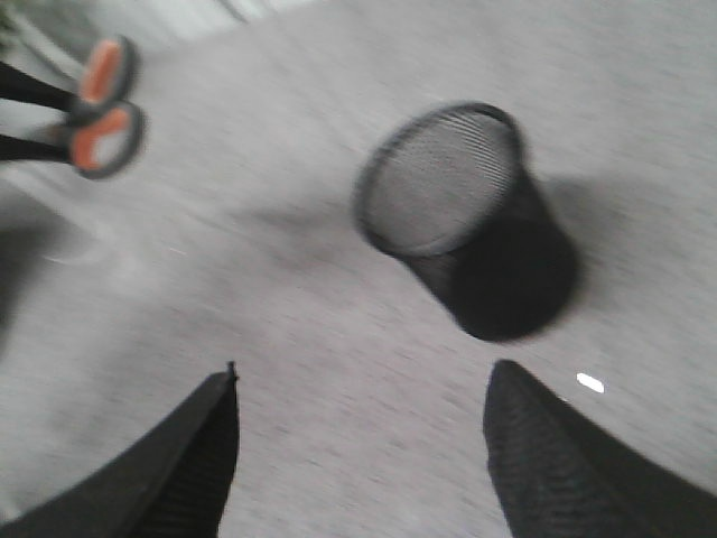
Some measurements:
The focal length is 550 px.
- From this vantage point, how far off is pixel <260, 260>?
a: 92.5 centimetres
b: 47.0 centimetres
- b
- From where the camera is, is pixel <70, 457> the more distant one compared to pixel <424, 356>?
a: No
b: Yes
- b
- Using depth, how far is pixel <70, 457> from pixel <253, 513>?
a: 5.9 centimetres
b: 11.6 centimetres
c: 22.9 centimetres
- c
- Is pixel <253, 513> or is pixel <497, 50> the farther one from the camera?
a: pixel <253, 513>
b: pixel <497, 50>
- b
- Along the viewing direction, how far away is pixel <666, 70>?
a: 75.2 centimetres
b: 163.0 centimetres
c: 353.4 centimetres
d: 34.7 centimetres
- d
